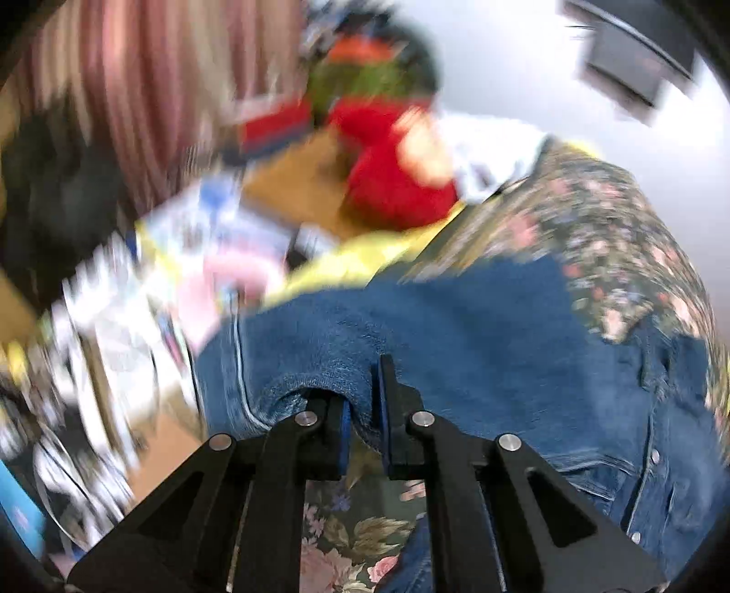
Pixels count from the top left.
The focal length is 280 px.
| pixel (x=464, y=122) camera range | 0.471 metres. |
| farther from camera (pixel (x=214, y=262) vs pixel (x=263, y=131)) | Pixel (x=263, y=131). |
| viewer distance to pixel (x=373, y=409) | 0.094 metres. |
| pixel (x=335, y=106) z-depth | 0.364 metres. |
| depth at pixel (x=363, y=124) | 0.369 metres. |
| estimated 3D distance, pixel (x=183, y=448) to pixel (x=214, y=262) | 0.291 metres. |
